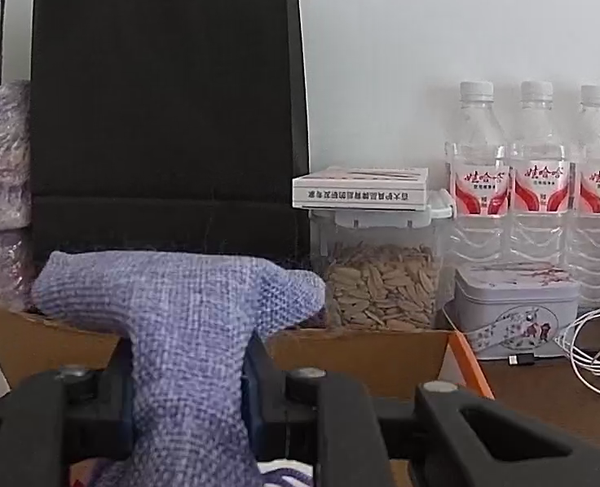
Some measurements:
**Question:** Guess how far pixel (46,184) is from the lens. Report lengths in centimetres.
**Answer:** About 53.0 centimetres.

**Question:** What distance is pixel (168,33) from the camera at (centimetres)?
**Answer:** It's roughly 49.1 centimetres from the lens.

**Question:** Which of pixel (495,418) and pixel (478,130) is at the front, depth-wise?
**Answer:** pixel (495,418)

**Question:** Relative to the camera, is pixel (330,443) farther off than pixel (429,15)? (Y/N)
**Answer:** N.

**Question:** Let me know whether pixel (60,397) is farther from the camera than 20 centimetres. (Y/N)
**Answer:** N.

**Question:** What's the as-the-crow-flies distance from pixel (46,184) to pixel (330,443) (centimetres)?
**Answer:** About 51.8 centimetres apart.

